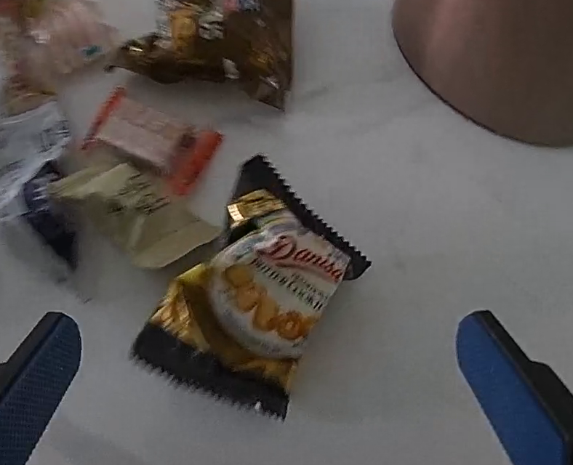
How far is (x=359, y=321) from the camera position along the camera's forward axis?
0.547 ft

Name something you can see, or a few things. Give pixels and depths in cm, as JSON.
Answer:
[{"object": "gold packet", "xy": [257, 302], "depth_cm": 13.9}]

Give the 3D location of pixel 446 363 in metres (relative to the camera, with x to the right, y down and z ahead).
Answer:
(0.061, 0.051, 0.159)

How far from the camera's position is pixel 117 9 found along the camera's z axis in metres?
0.237

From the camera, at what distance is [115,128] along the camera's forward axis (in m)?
0.186

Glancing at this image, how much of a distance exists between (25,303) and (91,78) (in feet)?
0.406

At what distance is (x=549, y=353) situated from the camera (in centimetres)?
15.7

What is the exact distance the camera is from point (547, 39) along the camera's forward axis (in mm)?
140

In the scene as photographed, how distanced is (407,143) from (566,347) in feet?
0.379

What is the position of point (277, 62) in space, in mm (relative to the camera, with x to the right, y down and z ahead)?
(-4, -75, 188)

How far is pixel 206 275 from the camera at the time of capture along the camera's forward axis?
136 millimetres

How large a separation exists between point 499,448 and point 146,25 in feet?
0.904

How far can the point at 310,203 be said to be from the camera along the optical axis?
18.5 cm

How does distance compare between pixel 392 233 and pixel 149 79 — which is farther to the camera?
pixel 149 79

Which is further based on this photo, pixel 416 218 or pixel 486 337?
pixel 416 218

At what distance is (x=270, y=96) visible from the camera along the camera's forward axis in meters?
0.191

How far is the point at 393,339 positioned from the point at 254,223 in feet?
0.234

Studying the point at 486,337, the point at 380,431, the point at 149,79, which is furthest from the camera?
the point at 149,79
